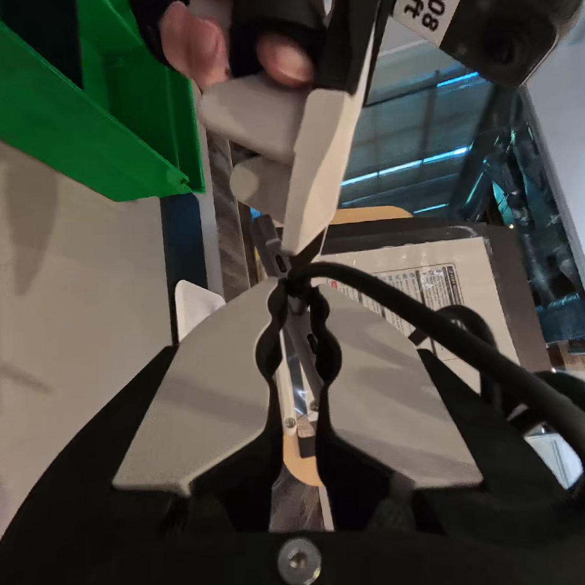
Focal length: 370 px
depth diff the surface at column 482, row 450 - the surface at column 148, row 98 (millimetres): -370
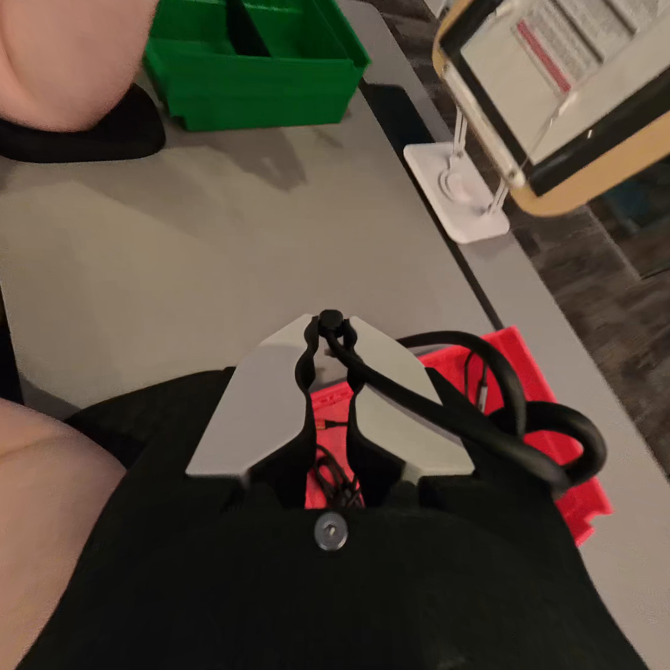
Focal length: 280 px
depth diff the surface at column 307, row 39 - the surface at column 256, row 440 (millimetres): 437
